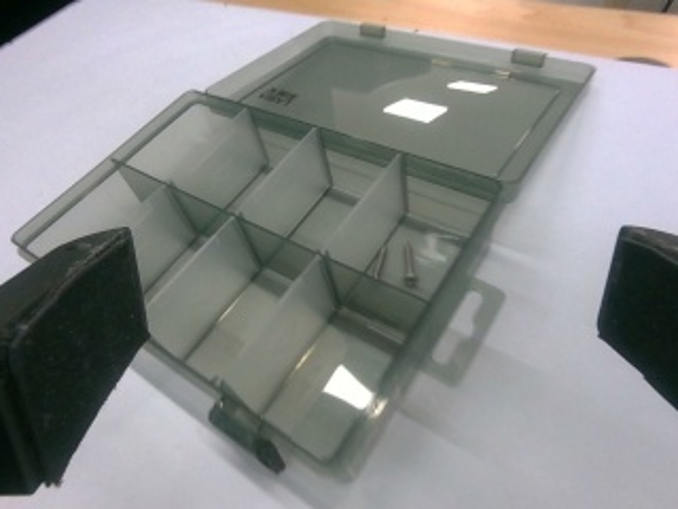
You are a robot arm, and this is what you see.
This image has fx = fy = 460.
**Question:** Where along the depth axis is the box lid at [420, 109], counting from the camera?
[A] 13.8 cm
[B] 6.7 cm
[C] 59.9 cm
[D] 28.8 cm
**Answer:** D

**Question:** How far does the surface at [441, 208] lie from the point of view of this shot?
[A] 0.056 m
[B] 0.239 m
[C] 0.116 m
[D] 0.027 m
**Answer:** B

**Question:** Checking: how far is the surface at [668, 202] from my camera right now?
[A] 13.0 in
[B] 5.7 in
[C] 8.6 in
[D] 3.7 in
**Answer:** C

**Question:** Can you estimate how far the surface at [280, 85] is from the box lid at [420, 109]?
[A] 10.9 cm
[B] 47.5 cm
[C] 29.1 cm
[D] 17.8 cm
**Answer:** A

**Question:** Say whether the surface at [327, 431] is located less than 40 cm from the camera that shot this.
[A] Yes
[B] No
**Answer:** A

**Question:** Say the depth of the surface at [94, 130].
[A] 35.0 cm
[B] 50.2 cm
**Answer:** A

